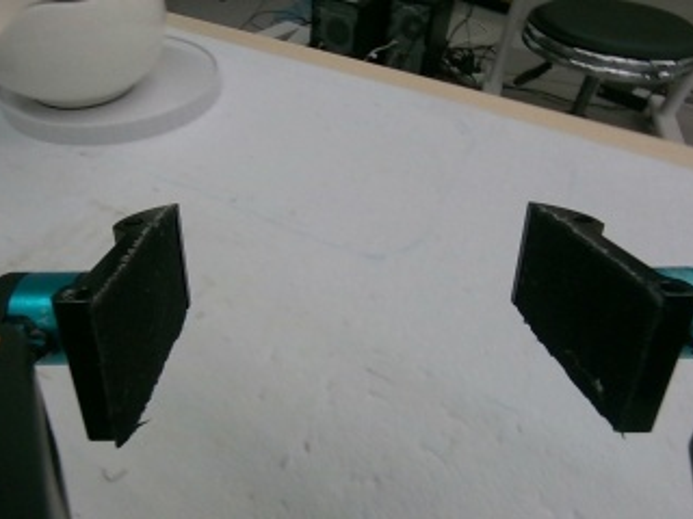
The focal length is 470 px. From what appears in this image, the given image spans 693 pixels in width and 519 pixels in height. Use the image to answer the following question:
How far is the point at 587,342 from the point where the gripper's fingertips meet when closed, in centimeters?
5.0

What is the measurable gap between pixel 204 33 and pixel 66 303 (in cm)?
48.2

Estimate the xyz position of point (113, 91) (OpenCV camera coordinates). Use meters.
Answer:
(-0.164, -0.118, 0.318)

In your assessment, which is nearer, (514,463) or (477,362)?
(514,463)

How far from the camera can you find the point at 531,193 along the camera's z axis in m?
0.313

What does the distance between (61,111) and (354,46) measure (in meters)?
1.355

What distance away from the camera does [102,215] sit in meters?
0.265

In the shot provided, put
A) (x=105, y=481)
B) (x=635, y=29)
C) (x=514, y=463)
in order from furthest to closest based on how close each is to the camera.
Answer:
1. (x=635, y=29)
2. (x=514, y=463)
3. (x=105, y=481)

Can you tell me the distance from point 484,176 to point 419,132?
0.063 metres

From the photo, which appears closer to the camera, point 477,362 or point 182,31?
point 477,362

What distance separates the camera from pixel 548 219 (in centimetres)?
10.2

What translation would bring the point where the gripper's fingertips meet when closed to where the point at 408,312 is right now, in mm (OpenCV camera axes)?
(29, 20, 123)

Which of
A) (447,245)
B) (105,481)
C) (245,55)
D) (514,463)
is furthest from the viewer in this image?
(245,55)

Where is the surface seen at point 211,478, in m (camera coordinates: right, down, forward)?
(-0.050, 0.082, 0.171)

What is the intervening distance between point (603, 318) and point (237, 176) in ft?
0.829

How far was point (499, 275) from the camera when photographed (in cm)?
25.9

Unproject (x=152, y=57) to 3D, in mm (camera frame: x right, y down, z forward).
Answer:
(-139, -146, 327)

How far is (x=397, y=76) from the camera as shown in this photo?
44.6cm

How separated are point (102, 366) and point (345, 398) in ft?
0.459

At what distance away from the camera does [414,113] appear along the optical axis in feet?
1.232

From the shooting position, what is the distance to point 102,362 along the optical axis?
7.1cm

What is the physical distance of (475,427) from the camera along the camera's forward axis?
197 millimetres

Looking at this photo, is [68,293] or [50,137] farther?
[50,137]

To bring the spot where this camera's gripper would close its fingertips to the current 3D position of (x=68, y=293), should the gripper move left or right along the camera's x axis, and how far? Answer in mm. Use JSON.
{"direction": "left", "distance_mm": 45}

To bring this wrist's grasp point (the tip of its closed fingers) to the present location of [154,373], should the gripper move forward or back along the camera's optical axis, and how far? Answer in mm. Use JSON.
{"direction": "back", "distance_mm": 22}

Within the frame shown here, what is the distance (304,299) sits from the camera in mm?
235

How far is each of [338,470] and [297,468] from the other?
16 millimetres
